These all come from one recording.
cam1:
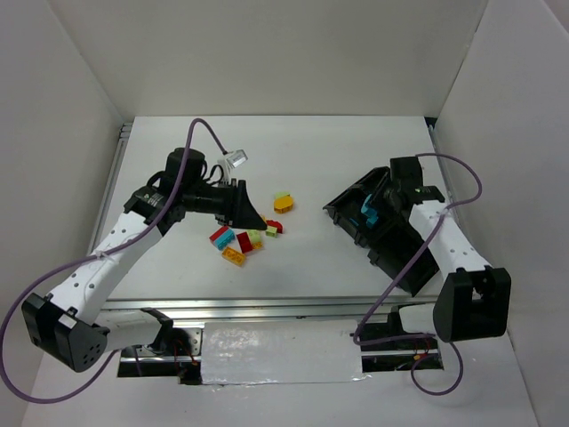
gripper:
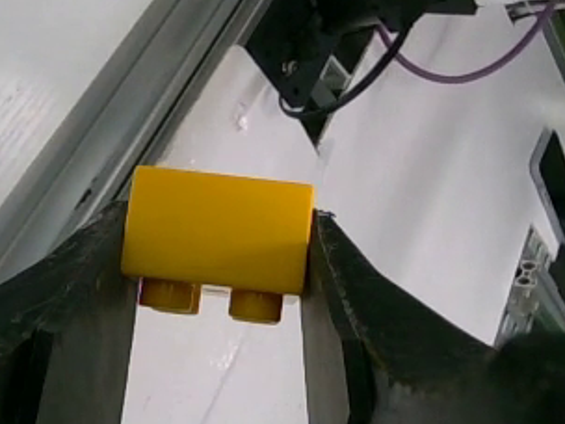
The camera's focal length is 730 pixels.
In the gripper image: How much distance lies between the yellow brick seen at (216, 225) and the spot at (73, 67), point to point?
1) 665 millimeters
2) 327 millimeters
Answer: 2
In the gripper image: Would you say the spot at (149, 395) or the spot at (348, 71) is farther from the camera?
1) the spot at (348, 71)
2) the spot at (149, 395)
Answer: 1
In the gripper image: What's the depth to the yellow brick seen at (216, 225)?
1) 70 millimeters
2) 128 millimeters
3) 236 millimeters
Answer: 2
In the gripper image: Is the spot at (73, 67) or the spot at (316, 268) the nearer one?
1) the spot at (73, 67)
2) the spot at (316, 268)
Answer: 2
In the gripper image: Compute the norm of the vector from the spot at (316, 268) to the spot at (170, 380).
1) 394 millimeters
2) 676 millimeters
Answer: 1
